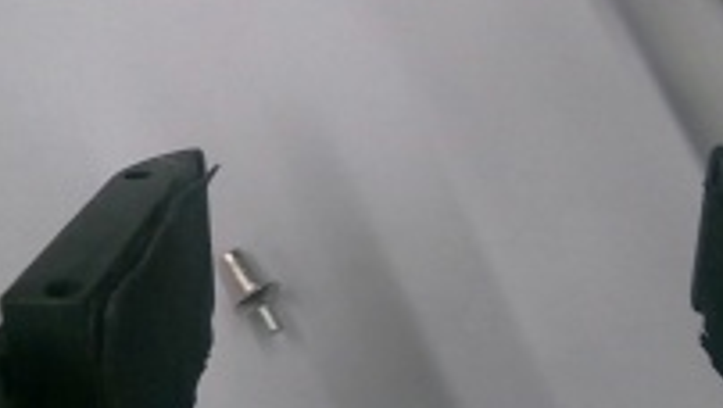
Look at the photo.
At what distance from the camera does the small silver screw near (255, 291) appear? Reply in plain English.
The camera is separated from the small silver screw near (255, 291) by 13.9 cm.
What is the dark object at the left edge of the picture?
It looks like one of the gripper's dark fingers, with two holes in its top.
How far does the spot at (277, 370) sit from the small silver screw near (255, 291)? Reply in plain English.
The 3D distance between the small silver screw near (255, 291) and the spot at (277, 370) comes to 1.5 cm.
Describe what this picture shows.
A small, shiny silver metal pin with a flange around its middle lies on a plain pale grey surface, with dark gripper fingers at the left and right edges.
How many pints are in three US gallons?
24 US pints
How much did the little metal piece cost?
I can't tell from the photo.
